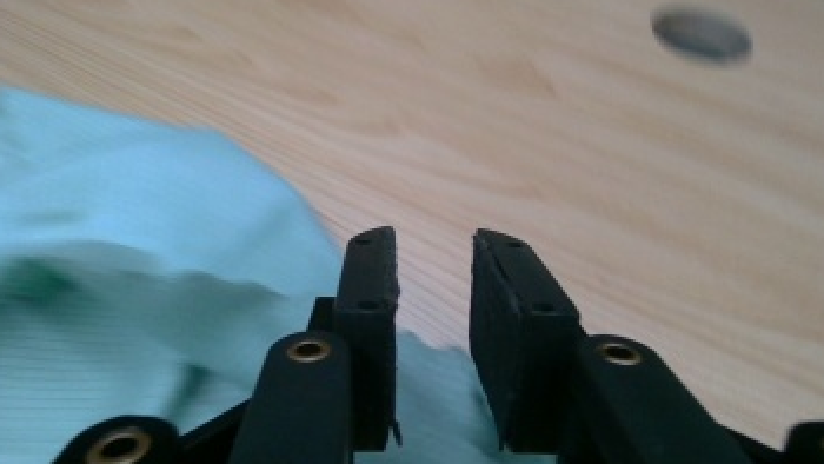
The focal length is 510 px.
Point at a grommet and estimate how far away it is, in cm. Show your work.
Location: (702, 34)
Opposite edges: (652, 19), (749, 48)
Apparent size = sqrt((749 - 652)^2 + (48 - 19)^2) = 101 px
Real size ≈ 4.9 cm
Distance = focal length * real size / apparent size = 510 * 4.9 / 101 = 24.7 cm
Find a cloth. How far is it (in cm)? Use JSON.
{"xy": [71, 302], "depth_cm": 16.0}
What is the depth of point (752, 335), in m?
0.161
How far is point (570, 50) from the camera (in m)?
0.248
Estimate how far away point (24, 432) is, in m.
0.139
